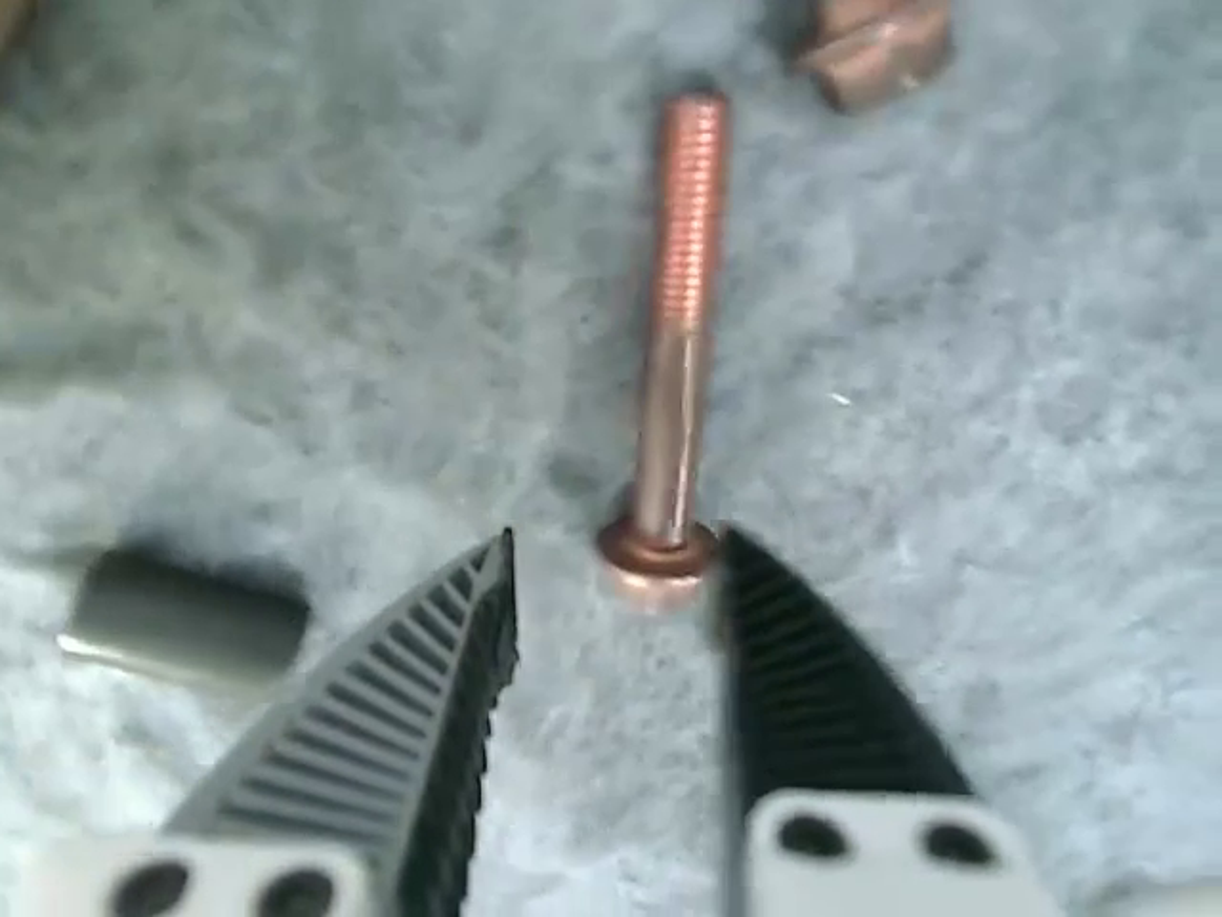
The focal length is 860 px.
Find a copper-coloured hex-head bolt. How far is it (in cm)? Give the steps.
Position in the image: (655, 545)
Edges: (649, 596), (725, 97)
Size in pixels = sqrt((725 - 649)**2 + (596 - 97)**2) = 505 px
Physical size ~ 7.5 cm
Distance = focal length * physical size / size in pixels = 860 * 7.5 / 505 = 12.8 cm
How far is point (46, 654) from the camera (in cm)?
15.9
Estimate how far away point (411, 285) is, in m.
0.12
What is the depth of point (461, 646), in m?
0.11
